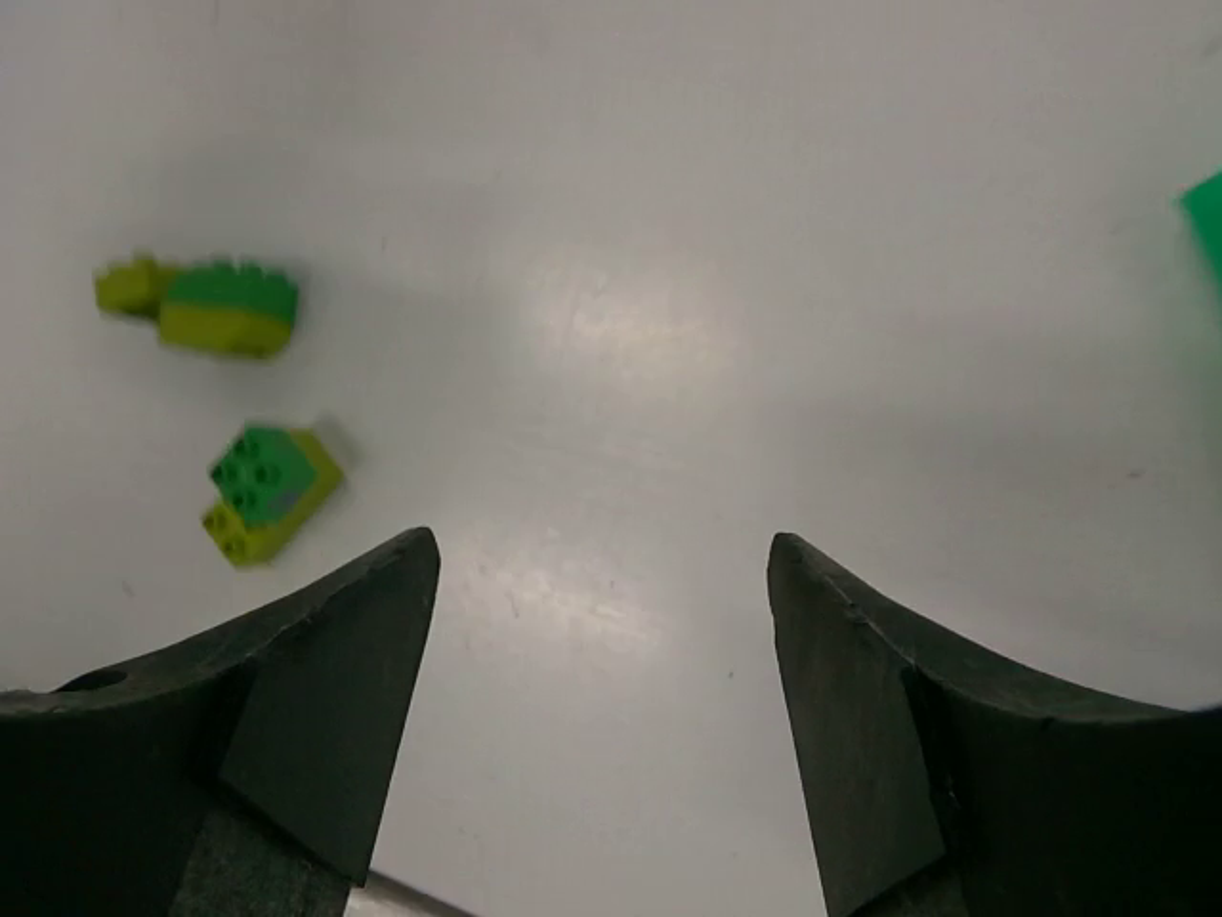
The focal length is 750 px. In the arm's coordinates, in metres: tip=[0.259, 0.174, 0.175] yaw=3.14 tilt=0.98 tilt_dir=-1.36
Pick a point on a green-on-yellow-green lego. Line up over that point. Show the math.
Green-on-yellow-green lego: at (252, 533)
Going straight down, the gripper lands at: (738, 530)
Gap right in the image ~ -0.214 m
Gap up in the image ~ -0.003 m
Image right, in the arm's axes = (cos(yaw), sin(yaw)) = (cos(3.14), sin(3.14)) = (-1.000, 0.002)
Image up, in the arm's axes = (-sin(yaw), cos(yaw)) = (-0.002, -1.000)
Move = gap right * image right + gap up * image up = -0.214 * (-1.000, 0.002) + (-0.003) * (-0.002, -1.000) = (0.214, 0.003) m
New position = tip + move = (0.259, 0.174) + (0.214, 0.003) = (0.473, 0.177) m
Length of the move = sqrt(0.214**2 + 0.003**2) = 0.214 m
Already lined up (within 0.02 m)? 0.214 >= 0.02, so no
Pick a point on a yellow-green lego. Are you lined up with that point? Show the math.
Yellow-green lego: at (128, 287)
Going straight down, the gripper lands at: (738, 530)
Gap right in the image ~ -0.275 m
Gap up in the image ~ 0.111 m
Image right, in the arm's axes = (cos(yaw), sin(yaw)) = (cos(3.14), sin(3.14)) = (-1.000, 0.002)
Image up, in the arm's axes = (-sin(yaw), cos(yaw)) = (-0.002, -1.000)
Move = gap right * image right + gap up * image up = -0.275 * (-1.000, 0.002) + 0.111 * (-0.002, -1.000) = (0.275, -0.112) m
New position = tip + move = (0.259, 0.174) + (0.275, -0.112) = (0.534, 0.062) m
Length of the move = sqrt(0.275**2 + (-0.112)**2) = 0.297 m
Lined up (within 0.02 m)? 0.297 >= 0.02, so no
